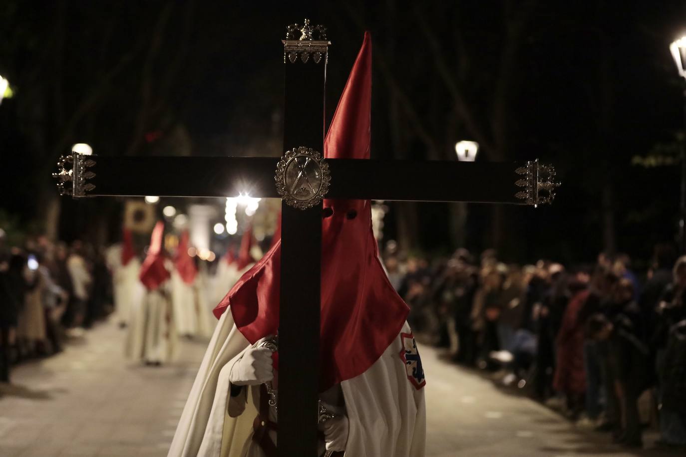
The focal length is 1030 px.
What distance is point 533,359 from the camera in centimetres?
1470

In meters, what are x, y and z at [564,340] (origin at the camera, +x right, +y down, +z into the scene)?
(2.62, 1.32, 12.16)

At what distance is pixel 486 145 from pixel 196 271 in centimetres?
724

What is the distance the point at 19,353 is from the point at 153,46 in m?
15.2

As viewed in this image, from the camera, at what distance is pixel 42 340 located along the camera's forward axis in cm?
1806

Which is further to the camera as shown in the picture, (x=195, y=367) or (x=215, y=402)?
(x=195, y=367)

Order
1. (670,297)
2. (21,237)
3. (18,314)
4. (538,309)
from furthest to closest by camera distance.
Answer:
1. (21,237)
2. (18,314)
3. (538,309)
4. (670,297)

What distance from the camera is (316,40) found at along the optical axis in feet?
14.9

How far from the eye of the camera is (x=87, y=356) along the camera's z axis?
1889 cm

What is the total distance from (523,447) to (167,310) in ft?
29.5

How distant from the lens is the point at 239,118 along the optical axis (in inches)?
2336

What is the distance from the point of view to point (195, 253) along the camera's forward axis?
26.5m

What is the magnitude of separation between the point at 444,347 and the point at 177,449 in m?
16.7

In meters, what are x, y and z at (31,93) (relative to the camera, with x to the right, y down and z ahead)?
(-8.81, -3.82, 29.09)

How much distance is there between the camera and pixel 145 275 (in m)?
17.2

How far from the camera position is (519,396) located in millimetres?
14250

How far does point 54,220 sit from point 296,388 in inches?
1016

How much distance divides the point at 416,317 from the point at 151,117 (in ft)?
48.9

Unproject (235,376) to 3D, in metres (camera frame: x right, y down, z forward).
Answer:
(-0.47, 0.65, 4.52)

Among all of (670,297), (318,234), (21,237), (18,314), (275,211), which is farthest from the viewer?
(275,211)

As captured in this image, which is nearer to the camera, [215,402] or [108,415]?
[215,402]

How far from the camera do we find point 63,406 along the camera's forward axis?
12.4 metres

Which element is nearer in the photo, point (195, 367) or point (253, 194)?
point (253, 194)
